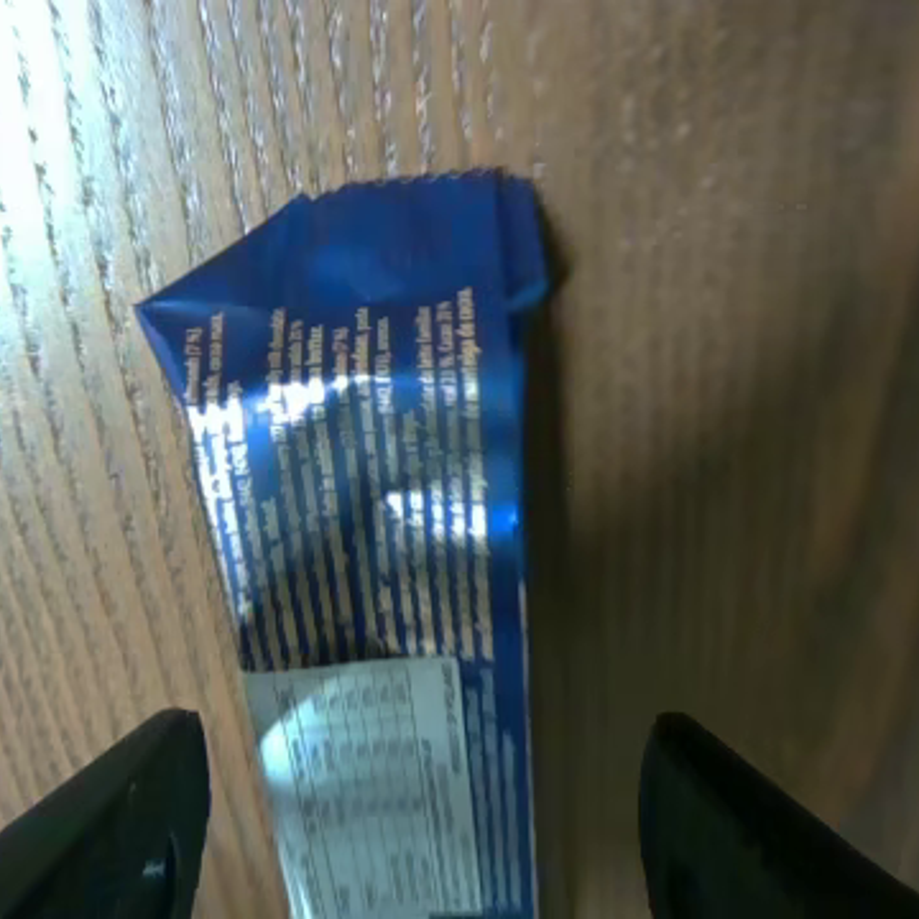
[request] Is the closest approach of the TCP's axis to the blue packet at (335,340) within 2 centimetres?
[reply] no
